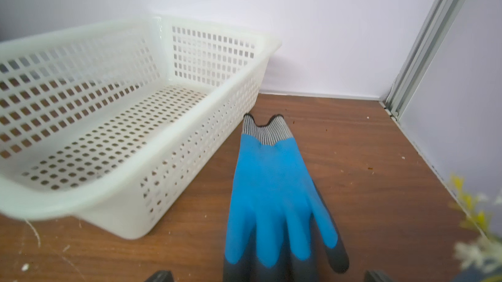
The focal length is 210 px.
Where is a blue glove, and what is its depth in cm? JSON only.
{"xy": [271, 187], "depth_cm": 21.6}
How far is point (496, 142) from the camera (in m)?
0.273
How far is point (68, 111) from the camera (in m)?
0.276
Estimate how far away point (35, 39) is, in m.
0.237
